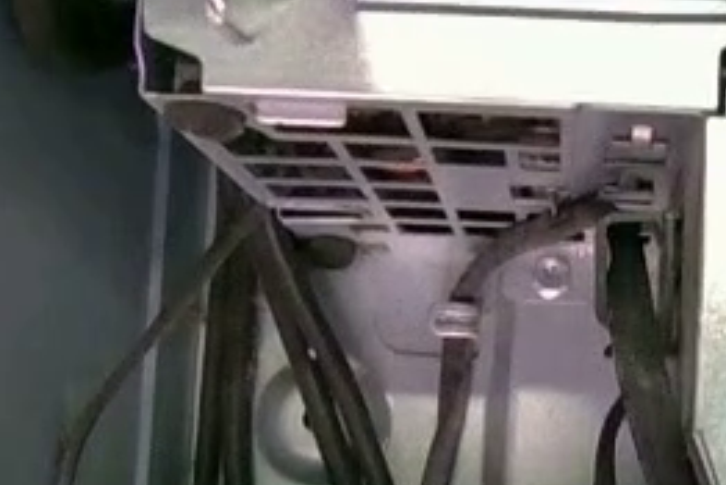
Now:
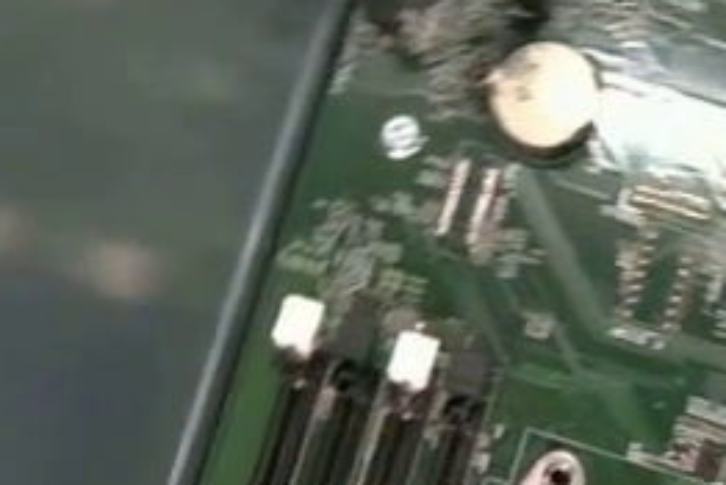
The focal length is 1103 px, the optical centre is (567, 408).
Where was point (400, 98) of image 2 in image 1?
out of view
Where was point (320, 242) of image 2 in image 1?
out of view
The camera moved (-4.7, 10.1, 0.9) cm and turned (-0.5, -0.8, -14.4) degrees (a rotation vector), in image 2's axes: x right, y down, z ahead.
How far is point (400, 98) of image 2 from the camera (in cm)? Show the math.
In image 1: out of view, so can't triangulate
Depth by eye: about 20.8 cm
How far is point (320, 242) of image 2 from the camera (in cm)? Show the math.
In image 1: out of view, so can't triangulate
Depth by eye: about 20.6 cm
